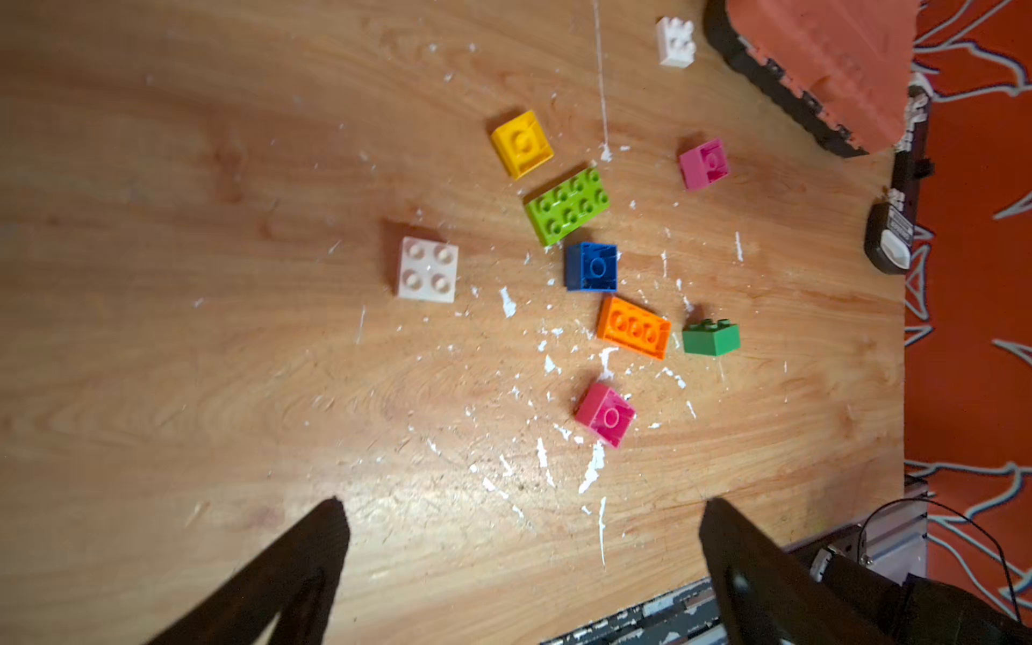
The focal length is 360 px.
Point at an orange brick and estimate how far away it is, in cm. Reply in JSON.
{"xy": [632, 328], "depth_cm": 28.3}
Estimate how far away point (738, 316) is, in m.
0.356
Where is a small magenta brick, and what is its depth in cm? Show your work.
Location: (603, 413)
Edge pixels: (584, 397), (627, 429)
Span in pixels = √((627 − 584)² + (429 − 397)²) = 54 px
Physical span ≈ 4.0 cm
Distance = focal length × physical span ÷ span in pixels = 360 × 4.0 ÷ 54 = 26.7 cm
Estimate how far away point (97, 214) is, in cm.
16.4
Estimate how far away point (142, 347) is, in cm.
17.0
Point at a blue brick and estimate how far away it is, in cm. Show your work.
Location: (589, 258)
Edge pixels: (565, 267), (616, 267)
Span in pixels = 616 − 565 = 51 px
Physical span ≈ 3.9 cm
Distance = focal length × physical span ÷ span in pixels = 360 × 3.9 ÷ 51 = 27.5 cm
